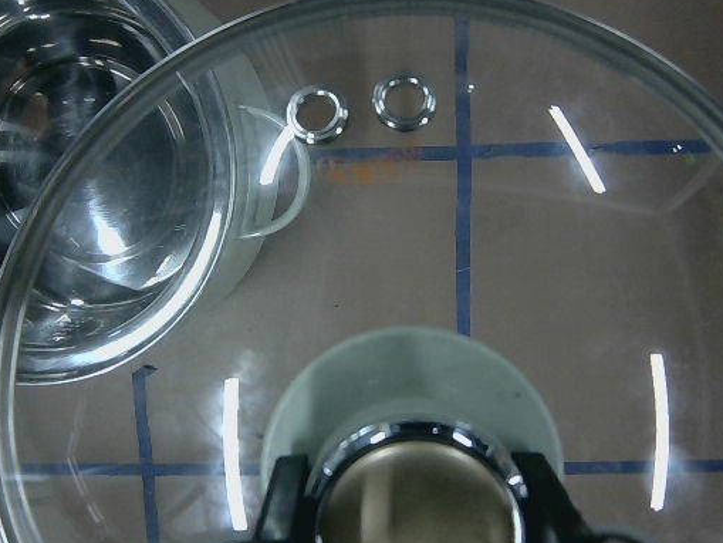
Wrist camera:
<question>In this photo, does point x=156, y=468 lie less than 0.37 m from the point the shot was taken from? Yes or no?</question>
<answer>No</answer>
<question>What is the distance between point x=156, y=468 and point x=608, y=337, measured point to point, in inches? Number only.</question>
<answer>13.8</answer>
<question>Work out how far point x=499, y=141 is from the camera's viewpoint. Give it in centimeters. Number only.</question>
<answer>45.2</answer>
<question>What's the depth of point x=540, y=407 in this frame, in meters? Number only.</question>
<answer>0.157</answer>
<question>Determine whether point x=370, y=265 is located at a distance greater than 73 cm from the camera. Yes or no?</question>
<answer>No</answer>
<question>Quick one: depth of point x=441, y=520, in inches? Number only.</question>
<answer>5.1</answer>
